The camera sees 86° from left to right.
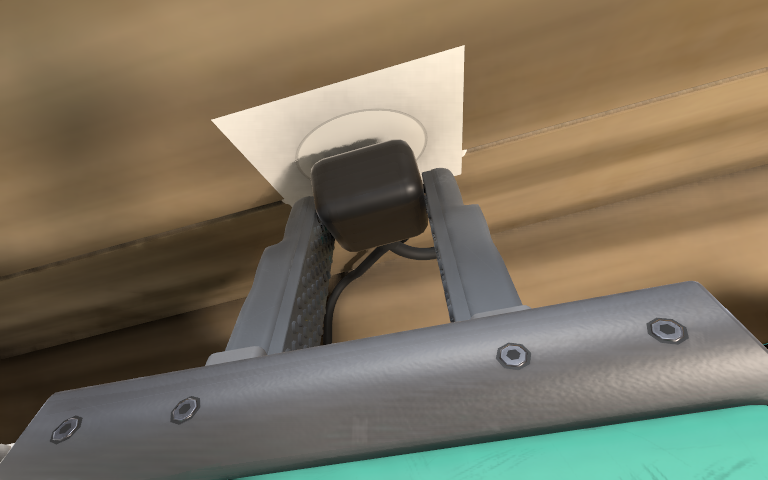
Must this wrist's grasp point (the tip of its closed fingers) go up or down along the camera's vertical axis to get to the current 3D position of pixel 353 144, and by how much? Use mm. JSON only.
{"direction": "up", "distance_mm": 22}

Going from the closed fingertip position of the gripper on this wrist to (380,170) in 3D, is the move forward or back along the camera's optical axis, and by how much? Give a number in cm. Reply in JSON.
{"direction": "back", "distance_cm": 2.2}

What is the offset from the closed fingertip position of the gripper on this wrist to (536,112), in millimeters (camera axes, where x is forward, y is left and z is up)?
(5, -61, 36)

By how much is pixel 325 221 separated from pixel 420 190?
0.03 m

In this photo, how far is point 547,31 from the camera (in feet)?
0.39

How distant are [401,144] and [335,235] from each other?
39 mm

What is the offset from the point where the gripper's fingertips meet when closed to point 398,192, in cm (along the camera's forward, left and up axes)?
(-2.5, -0.7, 0.2)

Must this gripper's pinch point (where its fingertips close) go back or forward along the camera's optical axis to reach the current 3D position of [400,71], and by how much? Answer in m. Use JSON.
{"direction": "back", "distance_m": 0.030}

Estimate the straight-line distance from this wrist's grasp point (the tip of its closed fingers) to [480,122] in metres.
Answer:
0.05

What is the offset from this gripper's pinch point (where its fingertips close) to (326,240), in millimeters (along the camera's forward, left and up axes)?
(-9, 17, -13)

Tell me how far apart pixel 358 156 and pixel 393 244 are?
51 millimetres

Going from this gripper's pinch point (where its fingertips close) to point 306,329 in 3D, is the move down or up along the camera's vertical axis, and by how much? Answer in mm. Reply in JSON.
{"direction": "down", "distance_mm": 35}

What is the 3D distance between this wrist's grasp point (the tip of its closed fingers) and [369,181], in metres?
0.02

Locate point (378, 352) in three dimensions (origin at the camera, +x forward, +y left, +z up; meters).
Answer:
(0.064, 0.001, -0.018)

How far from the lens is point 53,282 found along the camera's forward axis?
0.21 meters

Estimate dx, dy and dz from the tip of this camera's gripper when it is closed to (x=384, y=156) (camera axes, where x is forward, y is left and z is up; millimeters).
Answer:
(-21, -3, 14)

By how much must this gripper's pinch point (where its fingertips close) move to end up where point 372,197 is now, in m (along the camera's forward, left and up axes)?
(-0.024, 0.001, 0.001)

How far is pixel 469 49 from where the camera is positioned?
0.12m

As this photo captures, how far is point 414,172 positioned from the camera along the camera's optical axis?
130 mm

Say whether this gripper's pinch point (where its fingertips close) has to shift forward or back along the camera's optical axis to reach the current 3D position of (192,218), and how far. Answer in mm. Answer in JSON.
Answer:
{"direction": "forward", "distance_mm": 24}
